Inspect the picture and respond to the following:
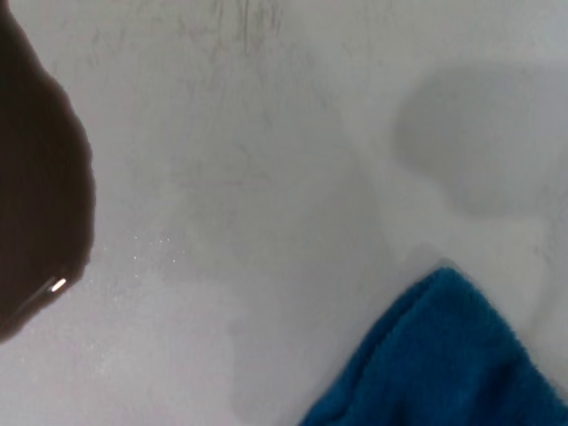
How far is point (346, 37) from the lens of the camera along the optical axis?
0.195 m

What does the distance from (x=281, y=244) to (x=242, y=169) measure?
3.1cm

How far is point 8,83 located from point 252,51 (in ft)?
0.274

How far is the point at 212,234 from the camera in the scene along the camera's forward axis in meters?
0.193

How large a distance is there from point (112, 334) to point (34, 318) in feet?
0.088

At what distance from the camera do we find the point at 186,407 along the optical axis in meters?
0.195

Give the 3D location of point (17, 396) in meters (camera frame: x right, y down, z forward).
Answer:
(-0.095, 0.064, 0.189)

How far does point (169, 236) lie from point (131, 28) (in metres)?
0.073

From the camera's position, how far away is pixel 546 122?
20.5 centimetres

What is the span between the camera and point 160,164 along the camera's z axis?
190 mm

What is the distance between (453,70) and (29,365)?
0.184 meters

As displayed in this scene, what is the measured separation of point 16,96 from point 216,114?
67 millimetres

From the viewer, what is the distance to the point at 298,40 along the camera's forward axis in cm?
19.3

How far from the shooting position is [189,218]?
0.192m

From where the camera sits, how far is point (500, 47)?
20.0cm

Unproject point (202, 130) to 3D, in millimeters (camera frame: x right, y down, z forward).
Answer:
(-31, -30, 191)

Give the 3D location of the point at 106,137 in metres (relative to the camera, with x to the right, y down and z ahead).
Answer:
(-0.064, -0.027, 0.188)

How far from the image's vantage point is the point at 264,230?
19.5 centimetres
